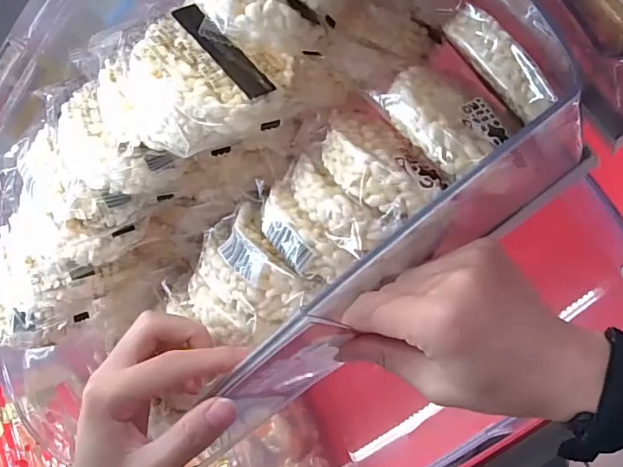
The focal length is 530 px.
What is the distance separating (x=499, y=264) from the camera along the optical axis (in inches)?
9.25

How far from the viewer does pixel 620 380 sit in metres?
0.20

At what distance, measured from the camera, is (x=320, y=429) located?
0.53 meters

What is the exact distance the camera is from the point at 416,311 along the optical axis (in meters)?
0.21

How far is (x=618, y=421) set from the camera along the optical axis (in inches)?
7.85

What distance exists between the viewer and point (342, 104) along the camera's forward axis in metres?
0.28

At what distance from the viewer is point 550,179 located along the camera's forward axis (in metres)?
0.26
